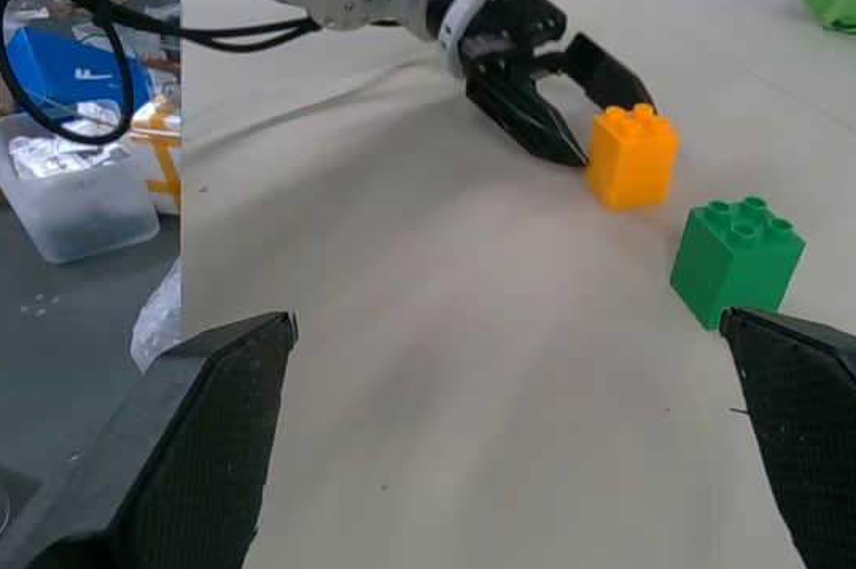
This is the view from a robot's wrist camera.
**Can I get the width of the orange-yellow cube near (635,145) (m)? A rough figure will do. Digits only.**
0.04

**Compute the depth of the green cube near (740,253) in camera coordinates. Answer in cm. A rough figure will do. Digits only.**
23

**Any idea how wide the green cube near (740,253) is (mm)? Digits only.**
43

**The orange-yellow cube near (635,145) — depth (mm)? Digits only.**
292

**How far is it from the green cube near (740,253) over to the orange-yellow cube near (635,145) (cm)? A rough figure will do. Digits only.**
9

